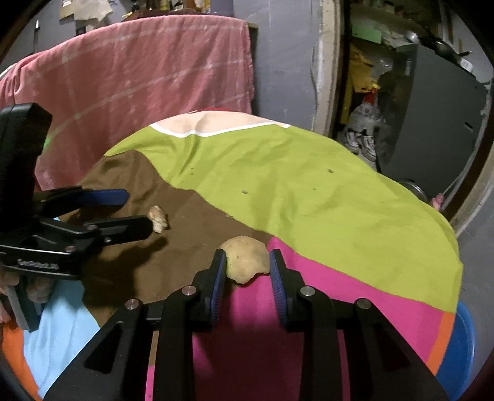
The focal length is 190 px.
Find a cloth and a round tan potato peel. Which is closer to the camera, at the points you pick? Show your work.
Cloth: pixel (169, 66), depth ~ 27.3 cm
Round tan potato peel: pixel (247, 256), depth ~ 11.2 cm
Depths: 11.2 < 27.3
Answer: round tan potato peel
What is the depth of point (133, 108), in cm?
26.8
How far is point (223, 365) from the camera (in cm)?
7.9
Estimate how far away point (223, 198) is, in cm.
17.9
